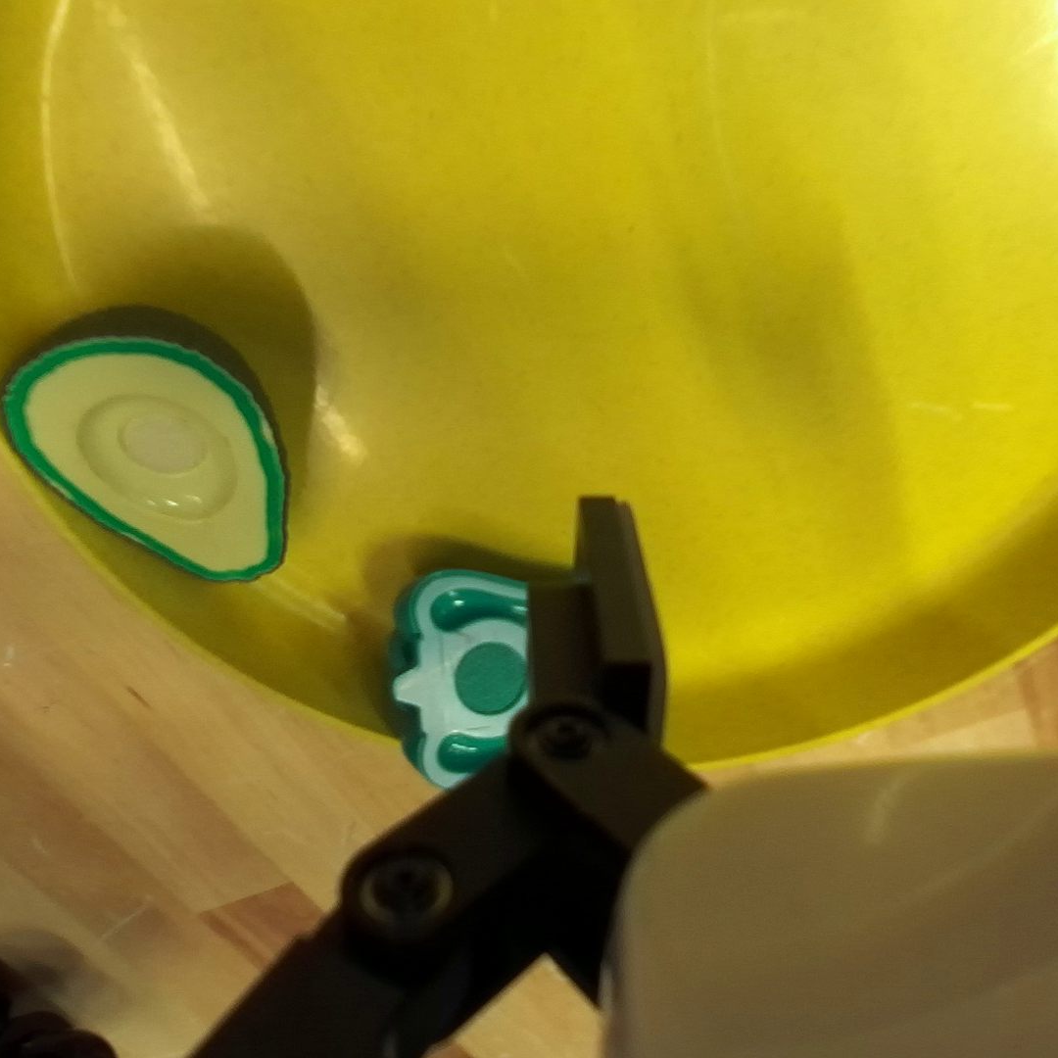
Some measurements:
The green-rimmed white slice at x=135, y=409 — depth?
Around 7.6 inches.
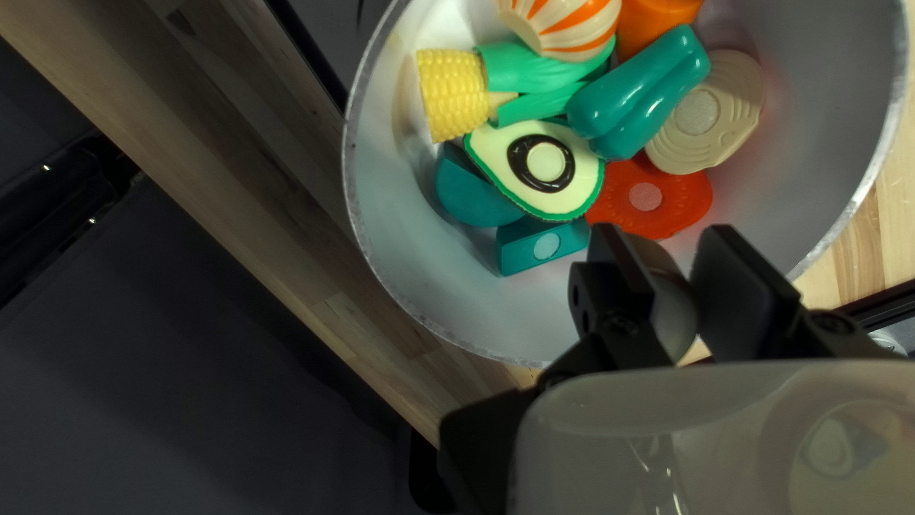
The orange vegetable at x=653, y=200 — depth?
Around 9.4 inches.
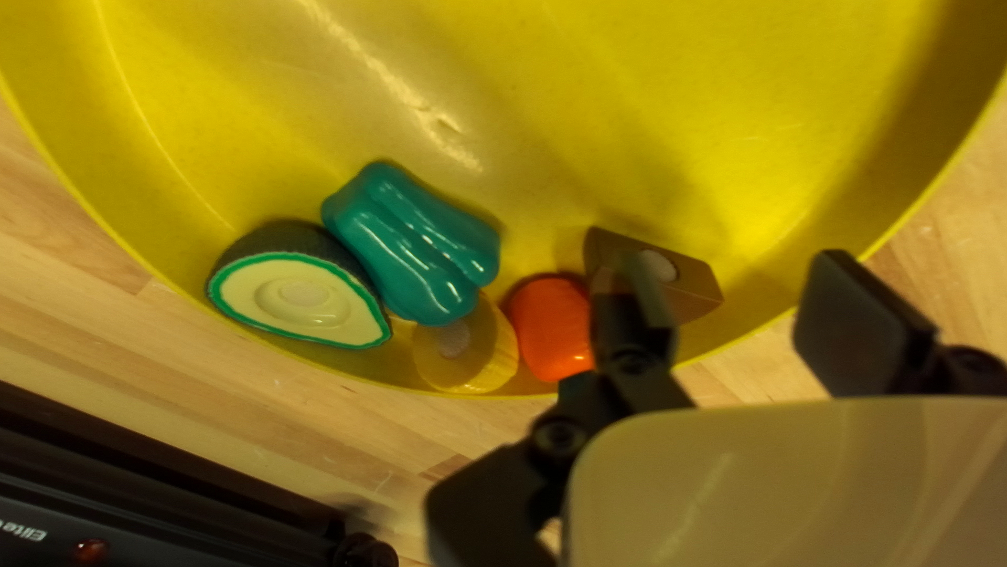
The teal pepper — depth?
Around 7.0 inches.
